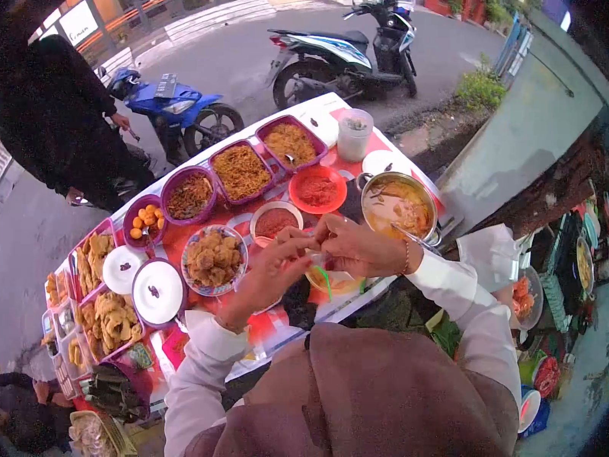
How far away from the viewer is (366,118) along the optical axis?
2.590 ft

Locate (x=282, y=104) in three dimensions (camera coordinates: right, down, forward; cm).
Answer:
(-16.1, -97.6, 165.1)

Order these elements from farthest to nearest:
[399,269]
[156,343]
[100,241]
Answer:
[100,241] > [156,343] > [399,269]

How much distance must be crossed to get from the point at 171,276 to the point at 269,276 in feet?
1.66

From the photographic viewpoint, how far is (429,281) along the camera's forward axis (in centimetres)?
30.6

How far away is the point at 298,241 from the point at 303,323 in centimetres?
43.6

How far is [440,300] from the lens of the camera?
30.8cm

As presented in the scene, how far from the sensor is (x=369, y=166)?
3.116 ft

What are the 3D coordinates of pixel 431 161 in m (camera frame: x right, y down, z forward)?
(1.409, -0.744, 2.236)

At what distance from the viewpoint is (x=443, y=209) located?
2.512 ft

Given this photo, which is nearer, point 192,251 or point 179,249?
point 192,251

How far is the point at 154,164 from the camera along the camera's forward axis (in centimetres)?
136.3

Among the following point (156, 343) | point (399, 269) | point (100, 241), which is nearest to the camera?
point (399, 269)

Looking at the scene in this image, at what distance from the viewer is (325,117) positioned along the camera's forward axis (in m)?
0.91

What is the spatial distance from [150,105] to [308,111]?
84.5 cm

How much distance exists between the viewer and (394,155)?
3.091 feet

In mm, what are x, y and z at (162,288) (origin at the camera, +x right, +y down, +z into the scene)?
(-450, 190, 629)

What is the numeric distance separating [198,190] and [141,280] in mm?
376

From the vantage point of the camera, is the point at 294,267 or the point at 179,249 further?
the point at 179,249

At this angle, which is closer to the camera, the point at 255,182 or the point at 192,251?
the point at 192,251

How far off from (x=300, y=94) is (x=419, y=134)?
122.7 centimetres

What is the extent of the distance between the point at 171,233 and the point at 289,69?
142.7 cm

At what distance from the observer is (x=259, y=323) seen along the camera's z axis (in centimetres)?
67.8
